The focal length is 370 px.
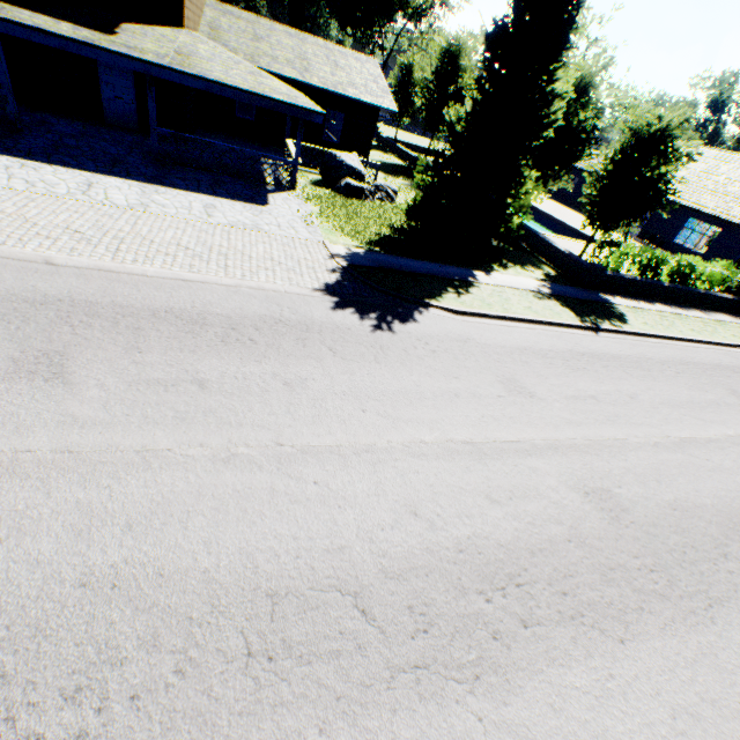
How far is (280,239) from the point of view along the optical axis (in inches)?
420

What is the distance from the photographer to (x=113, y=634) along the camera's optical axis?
10.00 ft

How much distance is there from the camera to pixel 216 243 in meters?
9.27

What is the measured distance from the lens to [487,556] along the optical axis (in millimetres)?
4492

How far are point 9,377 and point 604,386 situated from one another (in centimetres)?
1095

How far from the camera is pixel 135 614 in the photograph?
3.18 m

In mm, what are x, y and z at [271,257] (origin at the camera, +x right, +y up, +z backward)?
(-2530, 2885, -9469)

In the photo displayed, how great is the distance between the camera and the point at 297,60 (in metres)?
20.6

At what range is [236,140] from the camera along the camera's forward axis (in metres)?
20.4

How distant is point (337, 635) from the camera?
345 cm

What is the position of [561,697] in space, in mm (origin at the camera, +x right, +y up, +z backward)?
(1829, -3134, -3537)

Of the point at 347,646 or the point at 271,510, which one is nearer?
the point at 347,646

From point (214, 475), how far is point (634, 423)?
8193mm

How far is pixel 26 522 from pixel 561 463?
702cm

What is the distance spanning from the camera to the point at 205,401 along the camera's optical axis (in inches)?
206

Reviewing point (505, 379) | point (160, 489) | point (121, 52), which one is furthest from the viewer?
point (121, 52)

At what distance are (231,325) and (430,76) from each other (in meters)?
32.1

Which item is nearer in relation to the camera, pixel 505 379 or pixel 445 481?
pixel 445 481

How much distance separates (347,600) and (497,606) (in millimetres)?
1687

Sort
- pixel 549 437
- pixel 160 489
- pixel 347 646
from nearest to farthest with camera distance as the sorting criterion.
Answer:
pixel 347 646, pixel 160 489, pixel 549 437

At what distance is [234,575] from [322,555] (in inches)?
35.1

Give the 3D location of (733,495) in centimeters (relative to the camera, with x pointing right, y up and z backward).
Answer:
(665, -229, -677)

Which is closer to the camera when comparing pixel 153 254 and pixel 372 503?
pixel 372 503
